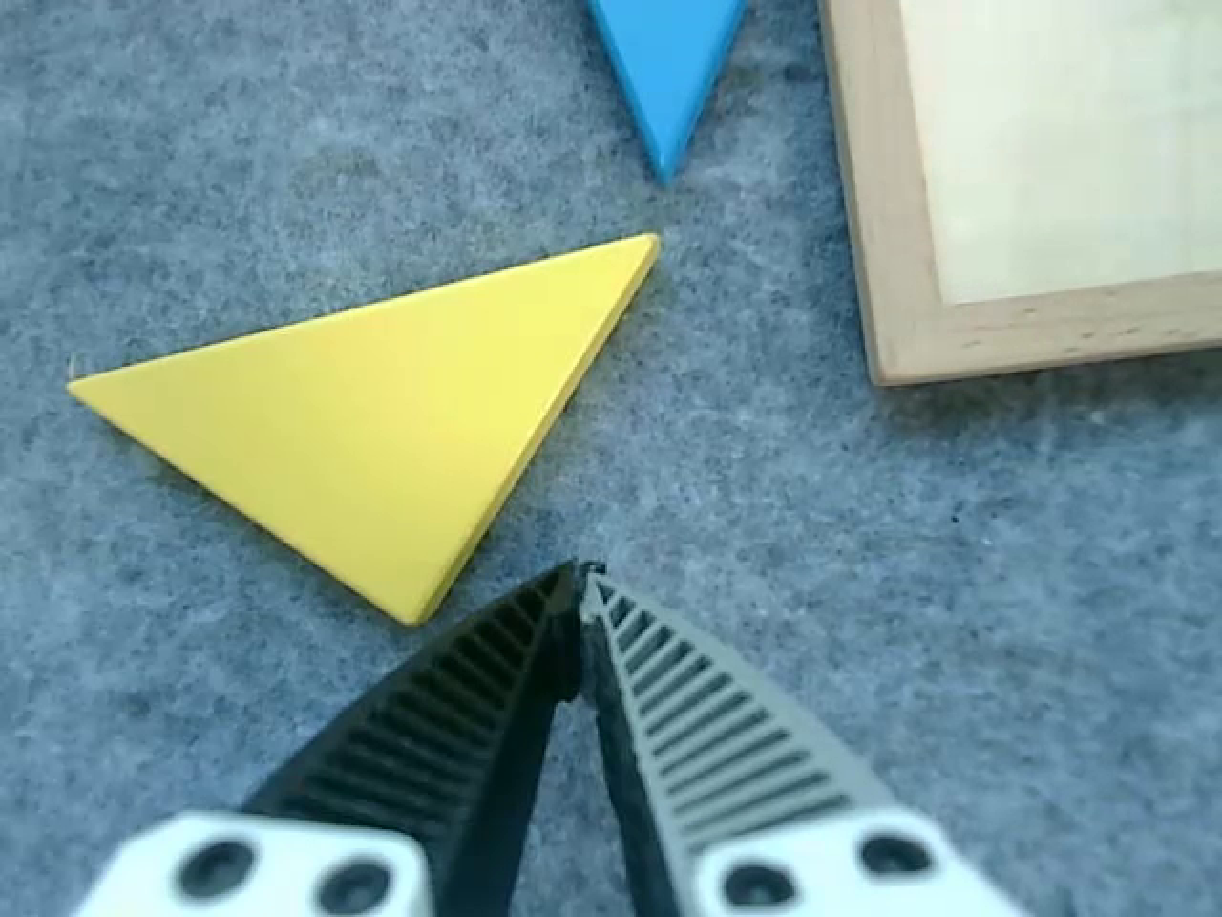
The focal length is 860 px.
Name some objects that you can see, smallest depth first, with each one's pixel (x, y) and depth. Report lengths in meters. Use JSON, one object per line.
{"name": "wooden tray", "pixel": [1030, 184], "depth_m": 0.117}
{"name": "blue triangle block", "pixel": [667, 56], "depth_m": 0.123}
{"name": "yellow triangle block", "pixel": [380, 442], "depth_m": 0.123}

